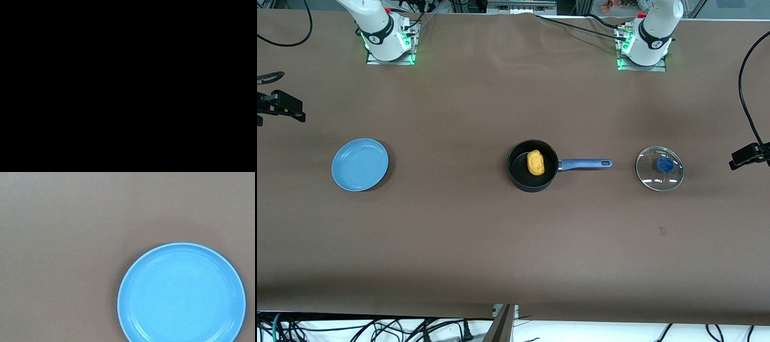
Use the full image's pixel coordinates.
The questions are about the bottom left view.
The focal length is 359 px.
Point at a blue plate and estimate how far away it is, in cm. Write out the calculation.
Position in the image: (181, 304)
Edge pixels: (116, 304), (246, 304)
Size in pixels = 246 - 116 = 130 px
Actual size ≈ 20.1 cm
Depth = focal length · actual size / size in pixels = 359 · 20.1 / 130 = 55.5 cm
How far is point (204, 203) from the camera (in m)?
0.54
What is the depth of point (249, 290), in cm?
56.5
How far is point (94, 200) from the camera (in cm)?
54.0
